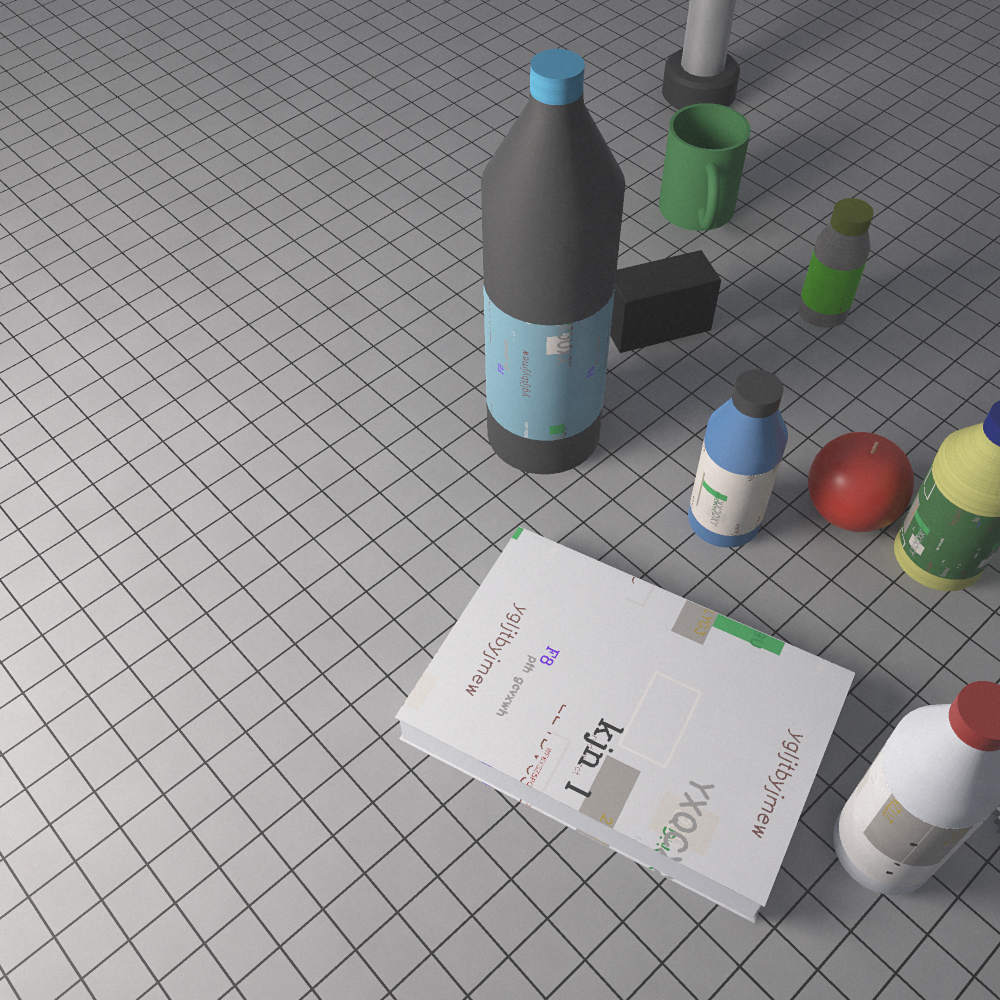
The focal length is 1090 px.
Looking from the camera, how much further away is the box located at [664, 301] than the spot at [526, 973]? Round it. 26 cm behind.
How far is the bottle located at [923, 793] from where the picture was taken? Round it. 54 cm.
what is distance of the spot at [667, 459] to the camera
Round it. Depth: 83 cm.
